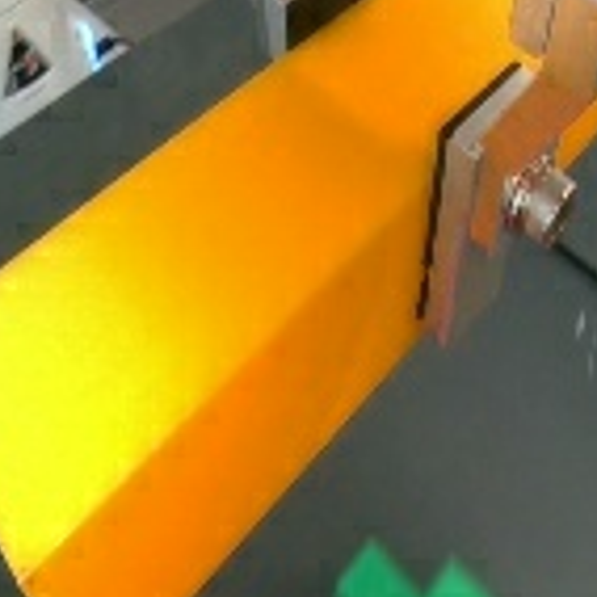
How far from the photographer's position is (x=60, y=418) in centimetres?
9.9

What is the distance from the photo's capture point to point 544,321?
0.507 metres

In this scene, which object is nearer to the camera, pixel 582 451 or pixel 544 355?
pixel 582 451

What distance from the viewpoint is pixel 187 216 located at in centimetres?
12.0

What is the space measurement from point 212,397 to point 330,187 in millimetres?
40

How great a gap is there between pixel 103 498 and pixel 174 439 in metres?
0.012

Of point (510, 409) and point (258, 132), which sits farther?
point (510, 409)

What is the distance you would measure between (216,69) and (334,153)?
339 millimetres

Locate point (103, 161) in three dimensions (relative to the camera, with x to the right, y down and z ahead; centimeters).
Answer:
(-11.7, -6.1, 40.8)

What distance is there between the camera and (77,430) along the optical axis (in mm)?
98

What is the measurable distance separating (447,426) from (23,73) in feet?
1.197

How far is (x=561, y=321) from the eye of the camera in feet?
1.661

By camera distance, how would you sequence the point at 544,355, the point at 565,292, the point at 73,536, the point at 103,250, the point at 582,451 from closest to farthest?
1. the point at 73,536
2. the point at 103,250
3. the point at 582,451
4. the point at 544,355
5. the point at 565,292

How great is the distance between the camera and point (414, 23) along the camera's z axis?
149 mm

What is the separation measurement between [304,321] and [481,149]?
0.039m

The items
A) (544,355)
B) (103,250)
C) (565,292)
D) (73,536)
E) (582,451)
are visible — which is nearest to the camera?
(73,536)

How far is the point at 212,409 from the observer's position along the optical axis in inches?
4.04

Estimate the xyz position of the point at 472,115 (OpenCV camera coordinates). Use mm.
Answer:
(32, -25, 122)

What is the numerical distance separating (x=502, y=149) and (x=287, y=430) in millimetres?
55

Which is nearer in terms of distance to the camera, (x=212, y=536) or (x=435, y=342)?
(x=212, y=536)

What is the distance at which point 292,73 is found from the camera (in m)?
0.141

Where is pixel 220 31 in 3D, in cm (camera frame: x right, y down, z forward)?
(-5.1, -13.3, 45.3)

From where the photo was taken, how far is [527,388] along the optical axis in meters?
0.475
